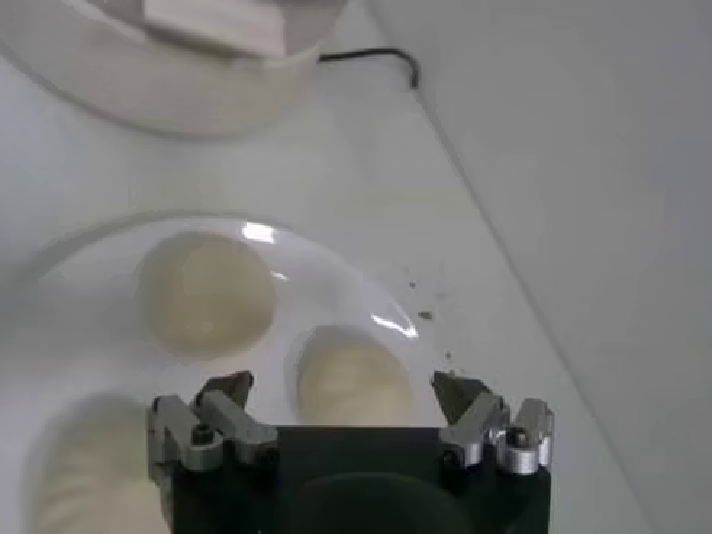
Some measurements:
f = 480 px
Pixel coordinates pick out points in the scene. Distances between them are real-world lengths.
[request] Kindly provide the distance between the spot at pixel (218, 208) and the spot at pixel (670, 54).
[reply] 14.8 inches
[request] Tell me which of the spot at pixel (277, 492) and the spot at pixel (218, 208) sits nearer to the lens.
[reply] the spot at pixel (277, 492)
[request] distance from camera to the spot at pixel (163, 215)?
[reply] 13.1 inches
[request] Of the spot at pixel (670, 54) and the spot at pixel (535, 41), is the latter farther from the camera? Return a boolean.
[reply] true
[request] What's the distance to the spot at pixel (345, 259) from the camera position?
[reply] 15.9 inches
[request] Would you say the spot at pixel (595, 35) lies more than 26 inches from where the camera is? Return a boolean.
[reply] false
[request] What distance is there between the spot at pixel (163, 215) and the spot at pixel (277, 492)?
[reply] 9.9 inches
